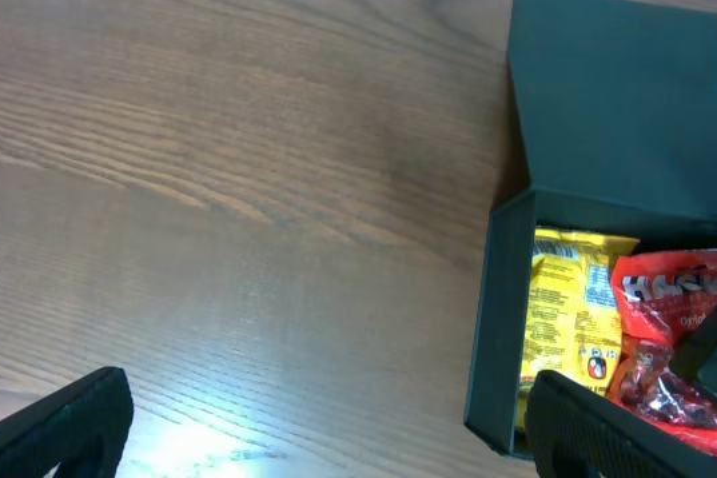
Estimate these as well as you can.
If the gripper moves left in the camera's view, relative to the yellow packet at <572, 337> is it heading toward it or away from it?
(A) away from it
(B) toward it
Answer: A
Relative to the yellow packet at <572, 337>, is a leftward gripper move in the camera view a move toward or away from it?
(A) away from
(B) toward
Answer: A
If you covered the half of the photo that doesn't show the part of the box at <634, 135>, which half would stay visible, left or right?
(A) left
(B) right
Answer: B
